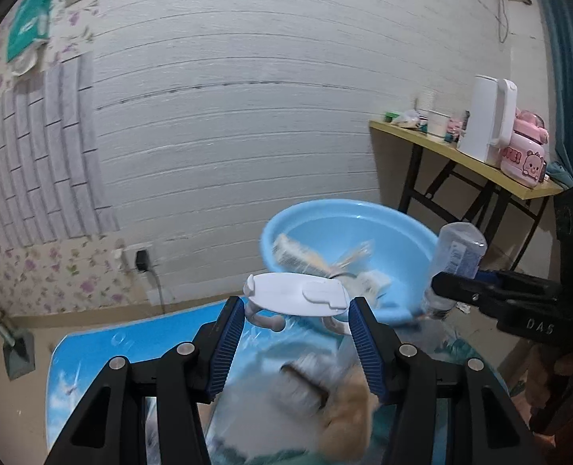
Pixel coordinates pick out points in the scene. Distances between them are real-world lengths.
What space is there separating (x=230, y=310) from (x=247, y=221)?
0.737m

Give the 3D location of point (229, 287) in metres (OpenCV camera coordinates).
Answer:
(-0.235, 0.226, 0.961)

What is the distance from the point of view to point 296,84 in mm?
629

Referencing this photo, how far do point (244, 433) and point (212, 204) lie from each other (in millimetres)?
674

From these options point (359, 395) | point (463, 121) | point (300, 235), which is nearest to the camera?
point (359, 395)

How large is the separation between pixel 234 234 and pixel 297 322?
1.897 ft

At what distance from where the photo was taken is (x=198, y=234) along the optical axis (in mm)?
792

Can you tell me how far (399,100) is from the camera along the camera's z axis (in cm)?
74.8

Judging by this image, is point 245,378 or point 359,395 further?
point 245,378

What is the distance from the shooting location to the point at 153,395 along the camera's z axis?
61mm

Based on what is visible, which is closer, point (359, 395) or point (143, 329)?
point (359, 395)

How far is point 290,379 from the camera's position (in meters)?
0.207

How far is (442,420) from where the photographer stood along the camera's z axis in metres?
0.165

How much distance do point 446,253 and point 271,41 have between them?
0.695 meters

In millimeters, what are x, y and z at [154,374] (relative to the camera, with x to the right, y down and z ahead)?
(-46, 48, 64)

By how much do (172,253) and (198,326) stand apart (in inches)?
22.74

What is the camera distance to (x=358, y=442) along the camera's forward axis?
0.452ft

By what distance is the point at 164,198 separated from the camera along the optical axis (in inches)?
26.99

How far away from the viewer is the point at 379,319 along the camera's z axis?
196 millimetres

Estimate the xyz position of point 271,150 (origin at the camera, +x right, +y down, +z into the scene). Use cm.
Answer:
(-4.6, -25.4, 72.3)

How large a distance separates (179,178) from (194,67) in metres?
0.334

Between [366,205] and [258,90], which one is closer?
[366,205]

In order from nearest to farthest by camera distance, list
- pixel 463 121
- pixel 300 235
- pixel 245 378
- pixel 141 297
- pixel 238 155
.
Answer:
pixel 245 378
pixel 300 235
pixel 463 121
pixel 238 155
pixel 141 297
